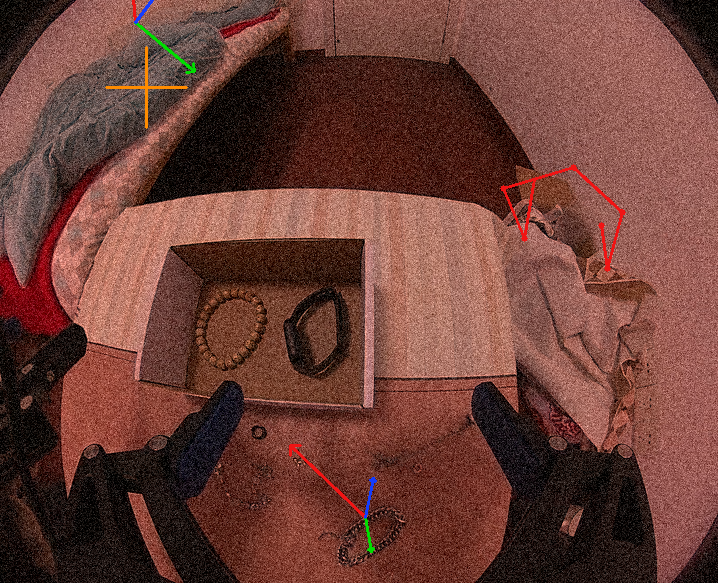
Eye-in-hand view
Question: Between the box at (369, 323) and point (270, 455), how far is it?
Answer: 14.9 centimetres

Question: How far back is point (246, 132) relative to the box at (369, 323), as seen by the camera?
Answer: 85.7 centimetres

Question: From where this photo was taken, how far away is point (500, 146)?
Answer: 104.5 centimetres

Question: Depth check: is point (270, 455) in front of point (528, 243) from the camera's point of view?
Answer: yep

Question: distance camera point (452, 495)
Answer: 19.6 centimetres

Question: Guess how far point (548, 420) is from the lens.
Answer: 50.5 centimetres

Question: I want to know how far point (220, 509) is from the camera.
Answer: 18.5 centimetres

